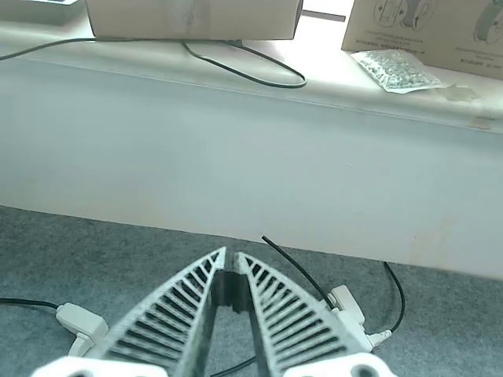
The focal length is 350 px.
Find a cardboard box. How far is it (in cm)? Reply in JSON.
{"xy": [124, 19], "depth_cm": 30.4}
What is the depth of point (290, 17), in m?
0.32
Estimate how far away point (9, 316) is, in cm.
39.4
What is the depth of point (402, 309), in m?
0.44
